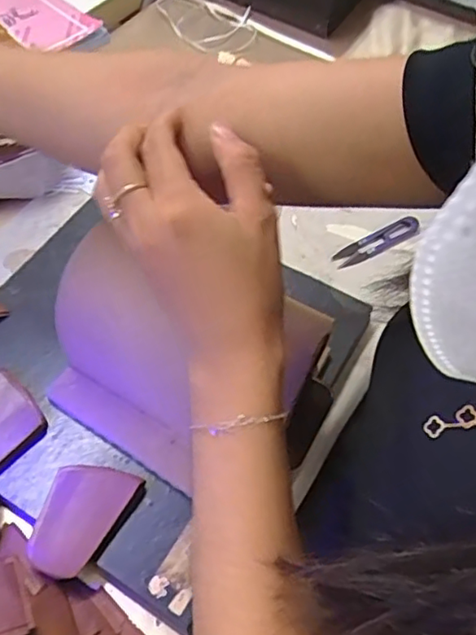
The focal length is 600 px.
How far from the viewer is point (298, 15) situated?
2.620 feet

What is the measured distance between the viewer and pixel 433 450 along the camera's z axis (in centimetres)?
27.1

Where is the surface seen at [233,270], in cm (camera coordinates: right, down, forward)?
(-0.2, -2.2, 28.5)

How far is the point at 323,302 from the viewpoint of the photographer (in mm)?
557

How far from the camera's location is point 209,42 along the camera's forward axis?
79.4cm

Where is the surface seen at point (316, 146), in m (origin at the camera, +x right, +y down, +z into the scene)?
(0.040, -0.088, 0.307)

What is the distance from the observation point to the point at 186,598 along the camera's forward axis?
420 millimetres

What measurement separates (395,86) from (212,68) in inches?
4.07

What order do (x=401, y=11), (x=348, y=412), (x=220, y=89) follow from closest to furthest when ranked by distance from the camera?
(x=220, y=89)
(x=348, y=412)
(x=401, y=11)

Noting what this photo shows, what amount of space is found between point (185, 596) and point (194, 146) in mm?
302

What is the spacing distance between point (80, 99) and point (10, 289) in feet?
0.810

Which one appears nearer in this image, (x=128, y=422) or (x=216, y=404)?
(x=216, y=404)

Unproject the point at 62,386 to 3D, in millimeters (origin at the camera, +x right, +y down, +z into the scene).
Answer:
(-144, 56, 494)

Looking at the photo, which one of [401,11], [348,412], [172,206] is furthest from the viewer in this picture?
[401,11]

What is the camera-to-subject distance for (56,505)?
0.439 m

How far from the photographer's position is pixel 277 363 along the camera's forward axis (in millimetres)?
296

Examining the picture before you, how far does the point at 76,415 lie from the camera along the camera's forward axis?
19.11 inches

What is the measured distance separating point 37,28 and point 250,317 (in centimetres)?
62.2

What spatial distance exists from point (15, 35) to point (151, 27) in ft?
0.640

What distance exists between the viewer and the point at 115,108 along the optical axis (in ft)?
1.134

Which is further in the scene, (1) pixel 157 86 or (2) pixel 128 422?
(2) pixel 128 422

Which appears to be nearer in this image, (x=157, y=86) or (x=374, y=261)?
(x=157, y=86)

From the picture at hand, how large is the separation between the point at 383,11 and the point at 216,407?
772 mm
